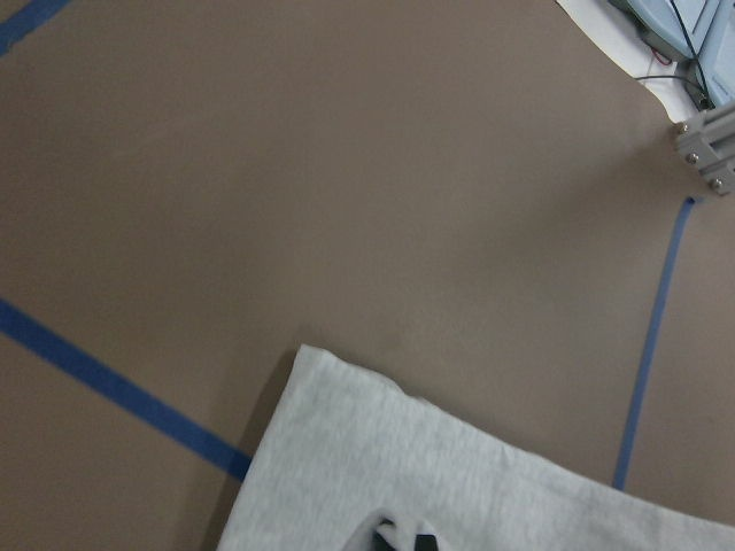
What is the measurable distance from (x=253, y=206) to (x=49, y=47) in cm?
11.3

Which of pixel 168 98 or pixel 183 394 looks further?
pixel 168 98

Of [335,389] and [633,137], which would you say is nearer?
[335,389]

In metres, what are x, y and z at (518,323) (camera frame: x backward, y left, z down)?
(-0.323, -0.091, 0.027)

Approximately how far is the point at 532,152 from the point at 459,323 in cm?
14.3

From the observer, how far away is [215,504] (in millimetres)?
223

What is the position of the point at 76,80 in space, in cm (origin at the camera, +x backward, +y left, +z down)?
(-24.1, 13.2, -9.0)

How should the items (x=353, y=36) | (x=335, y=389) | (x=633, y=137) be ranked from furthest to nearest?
(x=633, y=137)
(x=353, y=36)
(x=335, y=389)

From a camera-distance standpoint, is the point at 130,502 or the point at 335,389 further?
the point at 335,389

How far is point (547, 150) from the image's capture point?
0.374 meters

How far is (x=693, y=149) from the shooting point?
0.435 m

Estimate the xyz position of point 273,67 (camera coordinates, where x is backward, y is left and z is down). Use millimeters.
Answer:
(-290, 51, -115)

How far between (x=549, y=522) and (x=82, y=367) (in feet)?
0.826

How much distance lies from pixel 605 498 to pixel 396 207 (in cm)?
21.4

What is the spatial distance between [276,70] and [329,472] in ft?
0.688

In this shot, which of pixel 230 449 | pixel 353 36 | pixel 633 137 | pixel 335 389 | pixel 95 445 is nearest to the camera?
pixel 95 445

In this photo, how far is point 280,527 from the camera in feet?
0.759

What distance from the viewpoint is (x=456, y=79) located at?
0.351m

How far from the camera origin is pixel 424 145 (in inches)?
12.71

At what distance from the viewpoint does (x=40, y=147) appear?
22.8 cm

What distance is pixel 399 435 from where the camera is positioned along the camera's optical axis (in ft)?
0.880

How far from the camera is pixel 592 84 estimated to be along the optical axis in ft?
1.371

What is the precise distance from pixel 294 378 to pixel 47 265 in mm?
114
